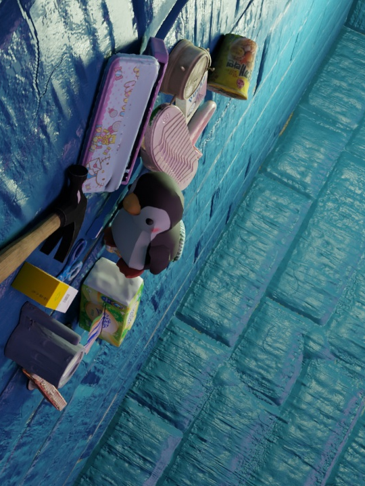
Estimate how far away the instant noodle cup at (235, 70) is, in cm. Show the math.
Opposite edges: (238, 35), (226, 96)
Physical size across the view ~ 12.4 cm
Size in the image = sqrt((238 - 226)**2 + (96 - 35)**2) = 62 px
Focal length ~ 620 px
Distance = focal length * physical size / size in the image = 620 * 12.4 / 62 = 124.0 cm
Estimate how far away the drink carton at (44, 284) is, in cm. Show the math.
Opposite edges: (17, 273), (70, 304)
Physical size across the view ~ 9.1 cm
Size in the image = sqrt((70 - 17)**2 + (304 - 273)**2) = 61 px
Distance = focal length * physical size / size in the image = 620 * 9.1 / 61 = 92.5 cm
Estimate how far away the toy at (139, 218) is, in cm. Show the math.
Opposite edges: (153, 171), (153, 274)
Physical size across the view ~ 17.9 cm
Size in the image = 274 - 171 = 103 px
Distance = focal length * physical size / size in the image = 620 * 17.9 / 103 = 107.7 cm
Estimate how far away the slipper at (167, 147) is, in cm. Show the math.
Opposite edges: (145, 132), (198, 165)
Physical size across the view ~ 11.3 cm
Size in the image = sqrt((198 - 145)**2 + (165 - 132)**2) = 62 px
Distance = focal length * physical size / size in the image = 620 * 11.3 / 62 = 113.0 cm
